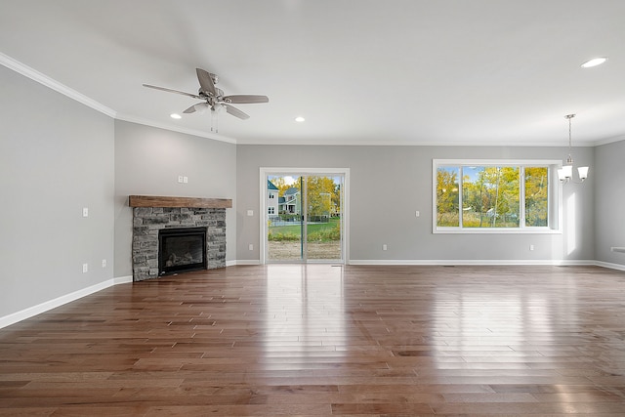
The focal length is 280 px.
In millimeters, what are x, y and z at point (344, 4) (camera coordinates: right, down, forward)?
(240, -1542, 2150)

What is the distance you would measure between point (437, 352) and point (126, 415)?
231cm

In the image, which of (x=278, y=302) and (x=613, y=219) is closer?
(x=278, y=302)

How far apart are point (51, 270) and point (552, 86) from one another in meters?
6.67

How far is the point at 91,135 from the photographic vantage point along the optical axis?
167 inches

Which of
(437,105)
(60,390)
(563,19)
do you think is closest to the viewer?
(60,390)

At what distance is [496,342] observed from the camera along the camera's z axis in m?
2.65

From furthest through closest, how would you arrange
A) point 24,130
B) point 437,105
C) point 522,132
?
point 522,132, point 437,105, point 24,130

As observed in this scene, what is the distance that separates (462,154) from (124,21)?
21.3 feet

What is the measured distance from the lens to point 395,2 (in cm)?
212

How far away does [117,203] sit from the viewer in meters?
4.76

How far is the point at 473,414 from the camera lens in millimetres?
1704

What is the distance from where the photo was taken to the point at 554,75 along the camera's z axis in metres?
3.29

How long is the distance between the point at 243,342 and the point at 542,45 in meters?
3.95

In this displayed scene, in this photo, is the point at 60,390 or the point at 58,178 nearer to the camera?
the point at 60,390

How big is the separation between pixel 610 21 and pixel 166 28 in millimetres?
3705

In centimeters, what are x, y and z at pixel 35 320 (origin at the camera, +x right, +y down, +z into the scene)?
(-305, 124, 314)

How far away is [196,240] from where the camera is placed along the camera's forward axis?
579 cm

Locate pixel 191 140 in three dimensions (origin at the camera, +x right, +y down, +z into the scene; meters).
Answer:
(-2.42, -1.37, 5.70)

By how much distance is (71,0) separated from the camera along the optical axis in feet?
7.00

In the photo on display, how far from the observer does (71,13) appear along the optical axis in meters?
2.28

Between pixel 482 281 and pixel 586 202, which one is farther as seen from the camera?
pixel 586 202

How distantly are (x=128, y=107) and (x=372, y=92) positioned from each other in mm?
3752
